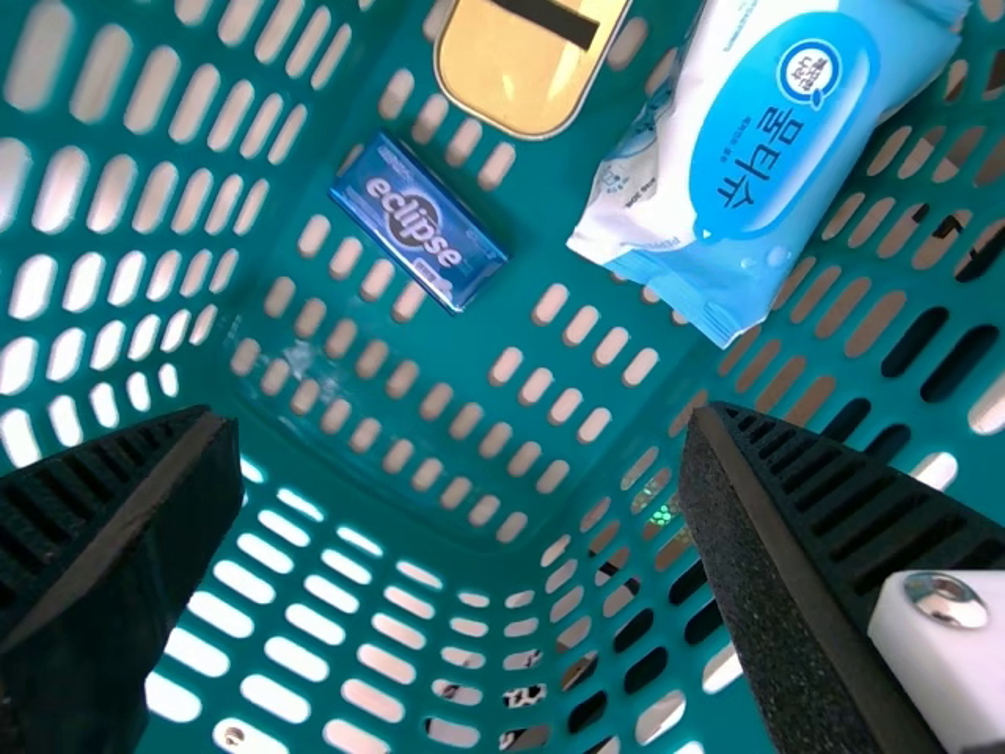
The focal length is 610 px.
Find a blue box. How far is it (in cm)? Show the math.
Pixel: (418, 222)
Opposite edges: (355, 158), (481, 284)
Size in pixels = √((481 - 355)² + (284 - 158)²) = 178 px
True size ≈ 7.5 cm
Depth = focal length × true size / size in pixels = 610 × 7.5 / 178 = 25.7 cm
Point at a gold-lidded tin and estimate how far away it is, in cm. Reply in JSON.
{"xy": [525, 63], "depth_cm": 21.7}
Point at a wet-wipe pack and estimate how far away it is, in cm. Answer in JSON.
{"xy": [768, 151], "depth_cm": 21.6}
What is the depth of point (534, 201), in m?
0.280
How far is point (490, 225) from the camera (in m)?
0.285
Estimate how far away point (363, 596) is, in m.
0.278
